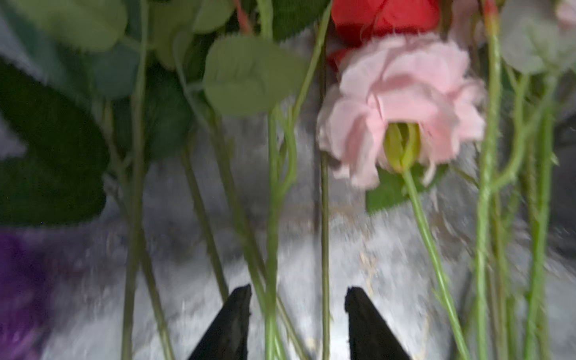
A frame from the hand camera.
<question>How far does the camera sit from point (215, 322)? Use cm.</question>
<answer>7.6 cm</answer>
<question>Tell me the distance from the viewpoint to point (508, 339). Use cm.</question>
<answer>14.9 cm</answer>
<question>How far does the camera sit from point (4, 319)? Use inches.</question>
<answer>4.7 in</answer>
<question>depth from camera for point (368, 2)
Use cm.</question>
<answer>12.1 cm</answer>
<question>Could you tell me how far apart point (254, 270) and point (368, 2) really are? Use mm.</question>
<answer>143 mm</answer>
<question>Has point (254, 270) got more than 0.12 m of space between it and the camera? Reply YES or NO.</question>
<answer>YES</answer>
